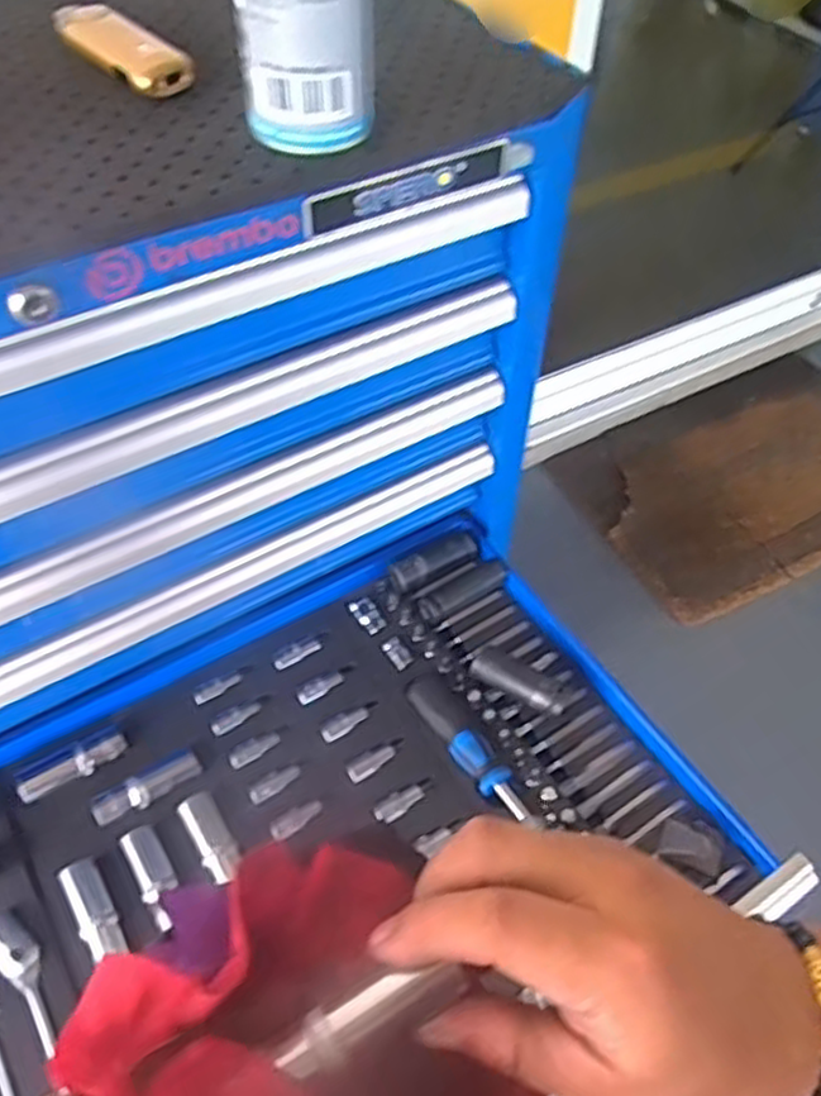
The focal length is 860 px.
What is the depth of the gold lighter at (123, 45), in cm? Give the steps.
Edge pixels: (58, 8), (188, 89)
Real span ≈ 8.7 cm
Span in pixels = √((188 - 58)² + (89 - 8)²) = 153 px
Distance from the camera = focal length · real span / span in pixels = 860 · 8.7 / 153 = 48.9 cm
